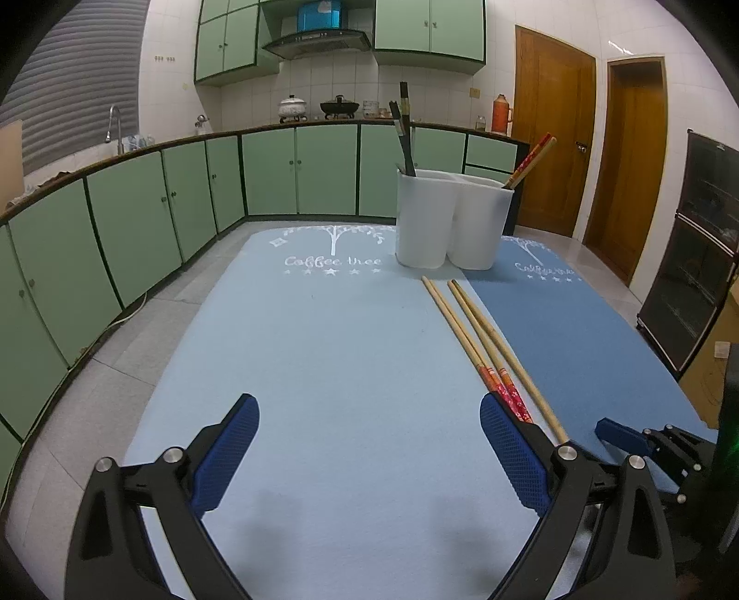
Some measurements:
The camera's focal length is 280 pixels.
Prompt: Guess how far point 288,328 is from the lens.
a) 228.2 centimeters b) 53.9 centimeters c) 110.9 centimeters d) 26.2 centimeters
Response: d

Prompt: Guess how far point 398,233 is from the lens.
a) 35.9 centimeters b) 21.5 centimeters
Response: a

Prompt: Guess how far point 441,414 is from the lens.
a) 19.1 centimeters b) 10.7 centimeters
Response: a

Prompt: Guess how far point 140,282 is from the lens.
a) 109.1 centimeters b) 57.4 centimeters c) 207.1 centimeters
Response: a

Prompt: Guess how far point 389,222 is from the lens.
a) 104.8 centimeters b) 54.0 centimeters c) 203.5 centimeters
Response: c

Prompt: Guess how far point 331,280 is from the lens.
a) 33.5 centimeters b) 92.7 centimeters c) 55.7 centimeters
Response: a

